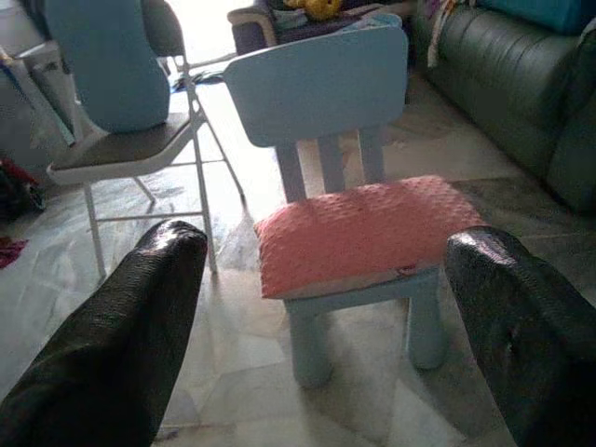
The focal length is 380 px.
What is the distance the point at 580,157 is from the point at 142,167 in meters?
1.086

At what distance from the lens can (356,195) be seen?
0.748 metres

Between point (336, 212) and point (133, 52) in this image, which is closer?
point (336, 212)

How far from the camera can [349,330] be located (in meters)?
0.921

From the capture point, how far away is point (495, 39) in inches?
45.92

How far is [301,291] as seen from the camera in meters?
0.619

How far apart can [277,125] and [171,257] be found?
692mm

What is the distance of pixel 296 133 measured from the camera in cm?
75.6

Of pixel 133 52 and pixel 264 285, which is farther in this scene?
pixel 133 52

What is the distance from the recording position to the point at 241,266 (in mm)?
1133

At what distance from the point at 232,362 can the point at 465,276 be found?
2.936ft

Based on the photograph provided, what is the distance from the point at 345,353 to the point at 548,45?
3.019 ft

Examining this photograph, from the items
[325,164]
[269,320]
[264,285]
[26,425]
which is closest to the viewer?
[26,425]

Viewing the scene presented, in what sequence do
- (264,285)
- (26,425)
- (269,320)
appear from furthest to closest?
(269,320), (264,285), (26,425)

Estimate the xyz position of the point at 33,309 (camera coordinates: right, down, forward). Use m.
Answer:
(-0.804, 0.260, 1.134)

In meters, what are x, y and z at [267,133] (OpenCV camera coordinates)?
(-0.065, -0.177, 0.750)

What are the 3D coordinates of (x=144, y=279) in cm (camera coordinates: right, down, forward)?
(-3.0, 1.1, 7.2)

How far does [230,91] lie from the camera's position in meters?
0.710

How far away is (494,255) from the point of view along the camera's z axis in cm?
8.5

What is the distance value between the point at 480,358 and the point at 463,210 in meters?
0.632

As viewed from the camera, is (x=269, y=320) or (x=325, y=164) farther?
(x=269, y=320)

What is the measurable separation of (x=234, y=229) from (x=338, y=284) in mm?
716

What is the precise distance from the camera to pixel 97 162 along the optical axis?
0.969m
